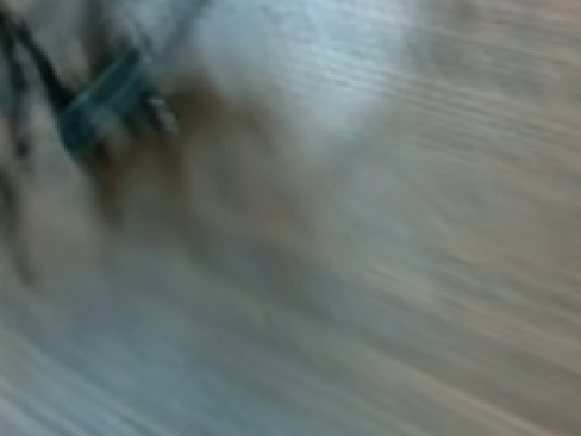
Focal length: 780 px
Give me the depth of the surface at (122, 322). 22.1 cm
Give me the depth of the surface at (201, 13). 20.7 cm
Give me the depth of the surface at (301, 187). 19.3 cm
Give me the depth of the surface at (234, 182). 20.2 cm
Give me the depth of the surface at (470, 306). 17.2 cm
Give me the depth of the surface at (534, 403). 16.4 cm
